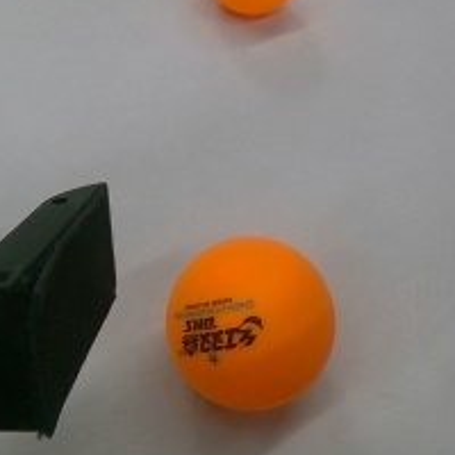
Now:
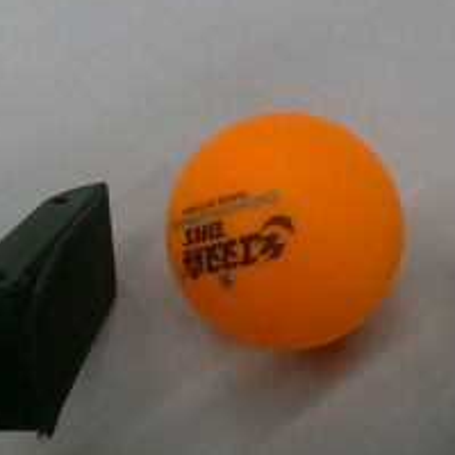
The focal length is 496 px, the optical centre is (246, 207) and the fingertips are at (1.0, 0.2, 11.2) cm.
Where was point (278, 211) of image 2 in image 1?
[253, 313]
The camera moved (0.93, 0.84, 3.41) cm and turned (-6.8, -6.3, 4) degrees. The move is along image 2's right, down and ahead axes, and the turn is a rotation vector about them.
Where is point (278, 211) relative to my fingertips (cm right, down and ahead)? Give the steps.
Same point in image 1: (253, 313)
Lens distortion: small
Without the rotation = (253, 313) rotated by (6.8, 6.3, -4) degrees = (313, 251)
Disparity in y = 251 − 211 = 40 px
Pixels from centre = 251 − 207 = 44 px
Depth = (focal length × move down − pixels from centre × move ahead) ÷ disparity = (496 × 0.84 − 44 × 3.41) ÷ 40 = (416.64 − 150.04) ÷ 40 = 266.6 ÷ 40 = 6.7 cm
Right of the camera = (x − centre x) × depth ÷ focal length = (278 − 246) × 6.7 ÷ 496 = 0.4 cm
Down from the camera = (y − centre y) × depth ÷ focal length = (211 − 207) × 6.7 ÷ 496 = 0.1 cm
Offset = (right, down, depth) − fingertips = (0.4, 0.1, 6.7) − (1.0, 0.2, 11.2) = (-0.6, -0.1, -4.5) cm
Is that point where the fingertips would close? maybe
